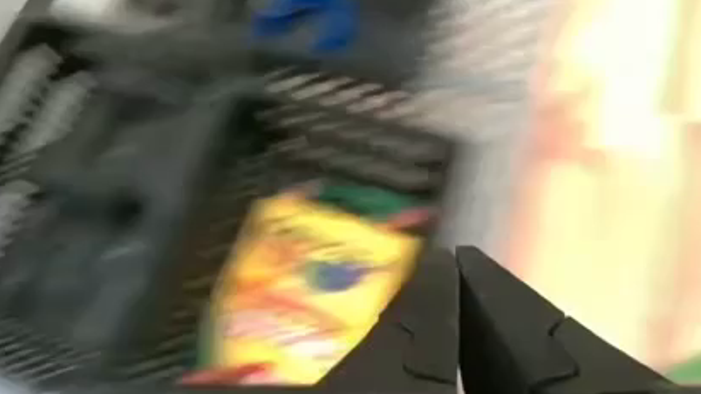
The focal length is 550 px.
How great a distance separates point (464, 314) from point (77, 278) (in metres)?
0.256

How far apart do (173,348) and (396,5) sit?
213 mm

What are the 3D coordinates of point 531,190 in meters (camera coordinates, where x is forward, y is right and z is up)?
(0.404, 0.136, 0.005)

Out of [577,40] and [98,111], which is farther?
[577,40]

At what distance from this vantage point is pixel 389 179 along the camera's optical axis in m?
0.274

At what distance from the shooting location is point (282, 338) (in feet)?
0.796

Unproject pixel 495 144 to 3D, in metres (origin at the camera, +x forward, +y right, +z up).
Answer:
(0.419, 0.113, 0.041)

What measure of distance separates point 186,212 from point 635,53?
0.375 meters

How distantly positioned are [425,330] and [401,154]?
21.4 centimetres

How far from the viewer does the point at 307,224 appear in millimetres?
262

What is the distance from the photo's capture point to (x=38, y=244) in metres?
0.297

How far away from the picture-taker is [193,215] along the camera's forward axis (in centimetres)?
25.1

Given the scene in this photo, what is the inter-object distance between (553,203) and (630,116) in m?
0.098

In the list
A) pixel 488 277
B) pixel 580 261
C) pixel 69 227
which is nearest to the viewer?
pixel 488 277

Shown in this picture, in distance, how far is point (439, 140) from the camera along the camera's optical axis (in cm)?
28.1

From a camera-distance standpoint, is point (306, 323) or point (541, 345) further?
point (306, 323)

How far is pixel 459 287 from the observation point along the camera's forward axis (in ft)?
0.282

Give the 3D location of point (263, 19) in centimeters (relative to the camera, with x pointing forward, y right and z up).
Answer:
(32.2, -5.0, 10.3)

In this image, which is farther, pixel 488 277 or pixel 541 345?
pixel 488 277

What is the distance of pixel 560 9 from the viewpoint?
0.450 meters

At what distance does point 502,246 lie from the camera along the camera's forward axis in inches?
15.51

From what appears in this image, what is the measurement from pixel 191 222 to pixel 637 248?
0.304 metres

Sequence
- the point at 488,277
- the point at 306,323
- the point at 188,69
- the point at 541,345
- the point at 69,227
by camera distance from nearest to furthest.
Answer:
the point at 541,345 → the point at 488,277 → the point at 306,323 → the point at 188,69 → the point at 69,227
